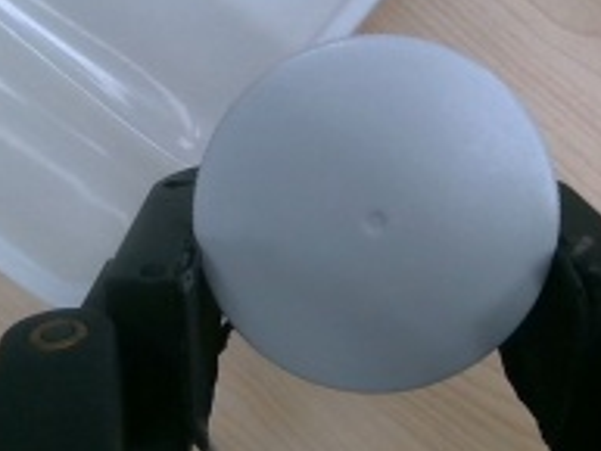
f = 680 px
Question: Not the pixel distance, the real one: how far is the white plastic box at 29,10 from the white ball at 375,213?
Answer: The actual distance between the white plastic box at 29,10 and the white ball at 375,213 is close to 23.9 cm.

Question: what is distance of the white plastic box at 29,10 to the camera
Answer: The white plastic box at 29,10 appears at a camera distance of 27.1 cm.

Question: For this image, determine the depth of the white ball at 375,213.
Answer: The distance between the lens and the white ball at 375,213 is 8.4 cm.

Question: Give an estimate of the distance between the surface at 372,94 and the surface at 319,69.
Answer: The vector from the surface at 372,94 to the surface at 319,69 has a length of 0.7 cm.

